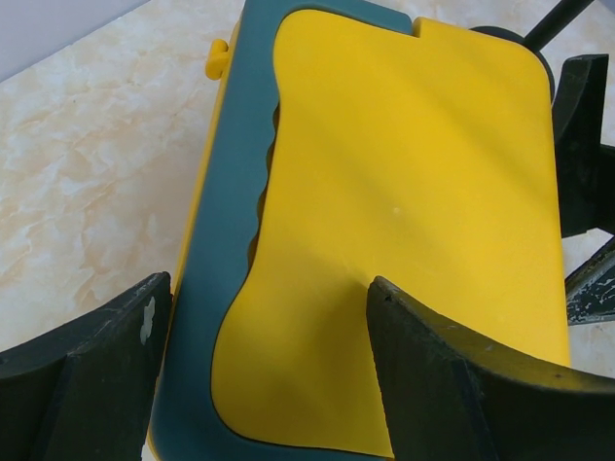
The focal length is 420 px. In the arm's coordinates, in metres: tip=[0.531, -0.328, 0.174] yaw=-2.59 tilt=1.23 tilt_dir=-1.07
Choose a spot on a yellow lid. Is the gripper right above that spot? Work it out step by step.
Yellow lid: at (411, 195)
Where the gripper would land: (265, 287)
Error right in the image ≈ 0.057 m
Error up in the image ≈ 0.038 m
Image right, in the arm's axes = (cos(yaw), sin(yaw)) = (cos(-2.59), sin(-2.59)) = (-0.852, -0.524)
Image up, in the arm's axes = (-sin(yaw), cos(yaw)) = (0.524, -0.852)
Move = error right × image right + error up × image up = 0.057 × (-0.852, -0.524) + 0.038 × (0.524, -0.852) = (-0.029, -0.062) m
Goal = tip + move = (0.531, -0.328) + (-0.029, -0.062) = (0.502, -0.390) m
Distance to move = √((-0.029)² + (-0.062)²) = 0.068 m
Lined up (within 0.02 m)? 0.068 ≥ 0.02, so no
